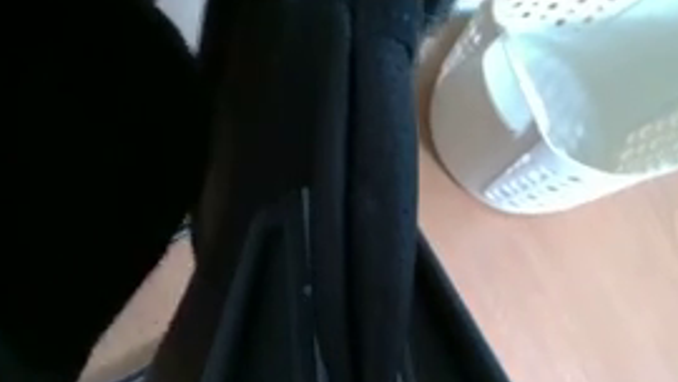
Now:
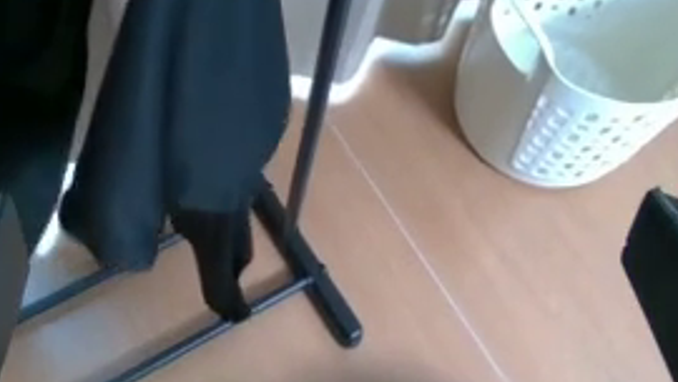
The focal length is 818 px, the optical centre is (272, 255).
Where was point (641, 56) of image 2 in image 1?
[625, 81]
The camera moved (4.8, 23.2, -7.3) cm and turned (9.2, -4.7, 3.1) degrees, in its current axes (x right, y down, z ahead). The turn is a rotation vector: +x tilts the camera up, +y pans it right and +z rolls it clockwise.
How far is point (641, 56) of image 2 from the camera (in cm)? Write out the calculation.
Match in image 1: (625, 81)
Lens distortion: small
Corrected for the turn = (625, 81) rotated by (-9.2, 4.7, -3.1) degrees = (692, 190)
Shift in y = 190 - 56 = 134 px
Pixels from centre = 190 - 255 = -65 px
Depth = (focal length * move down - pixels from centre * move ahead) / shift = (818 * 23.2 - (-65) * (-7.3)) / 134 = (18977.6 - 474.5) / 134 = 18503.1 / 134 = 138.1 cm
